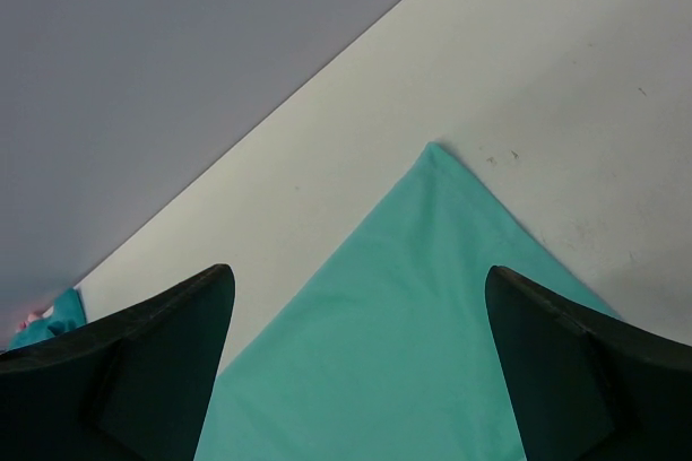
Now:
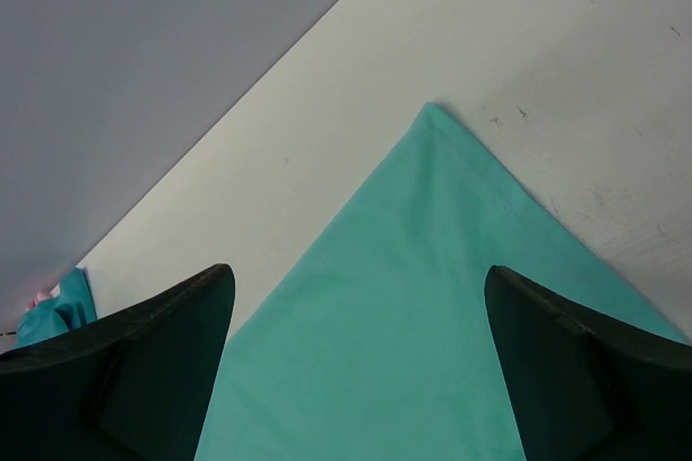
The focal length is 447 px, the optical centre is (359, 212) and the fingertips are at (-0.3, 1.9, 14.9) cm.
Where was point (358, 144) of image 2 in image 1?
[366, 177]
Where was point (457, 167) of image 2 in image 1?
[456, 200]
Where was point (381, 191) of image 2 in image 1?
[386, 220]
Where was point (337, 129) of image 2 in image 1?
[345, 163]
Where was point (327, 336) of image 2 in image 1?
[333, 353]
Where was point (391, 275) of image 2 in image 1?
[395, 296]
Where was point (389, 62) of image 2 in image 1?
[395, 104]
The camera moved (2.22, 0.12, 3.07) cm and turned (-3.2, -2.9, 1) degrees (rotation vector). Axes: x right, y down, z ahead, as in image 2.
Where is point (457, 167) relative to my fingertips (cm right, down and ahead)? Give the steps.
Same point in image 1: (456, 200)
Lens distortion: small
Corrected for the turn = (456, 200) rotated by (3.2, 2.9, -1) degrees = (480, 173)
Shift in x = 480 - 457 = 23 px
Pixels from centre = 480 - 359 = 121 px
Depth = (focal length * move right - pixels from centre * move ahead) / shift = (447 * 2.22 - 121 * 3.07) / 23 = (992.34 - 371.47) / 23 = 620.87 / 23 = 27.0 cm
Right of the camera = (x - centre x) * depth / focal length = (457 - 359) * 27.0 / 447 = 5.9 cm
Down from the camera = (y - centre y) * depth / focal length = (167 - 212) * 27.0 / 447 = -2.7 cm
Offset = (right, down, depth) - fingertips = (5.9, -2.7, 27.0) - (-0.3, 1.9, 14.9) = (6.2, -4.6, 12.1) cm
Between the fingers? no
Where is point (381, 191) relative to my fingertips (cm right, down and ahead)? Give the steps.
Same point in image 1: (386, 220)
Lens distortion: small
Corrected for the turn = (386, 220) rotated by (3.2, 2.9, -1) degrees = (409, 194)
Shift in x = 409 - 381 = 28 px
Pixels from centre = 409 - 359 = 50 px
Depth = (focal length * move right - pixels from centre * move ahead) / shift = (447 * 2.22 - 50 * 3.07) / 28 = (992.34 - 153.5) / 28 = 838.84 / 28 = 30.0 cm
Right of the camera = (x - centre x) * depth / focal length = (381 - 359) * 30.0 / 447 = 1.5 cm
Down from the camera = (y - centre y) * depth / focal length = (191 - 212) * 30.0 / 447 = -1.4 cm
Offset = (right, down, depth) - fingertips = (1.5, -1.4, 30.0) - (-0.3, 1.9, 14.9) = (1.8, -3.3, 15.1) cm
Between the fingers? no
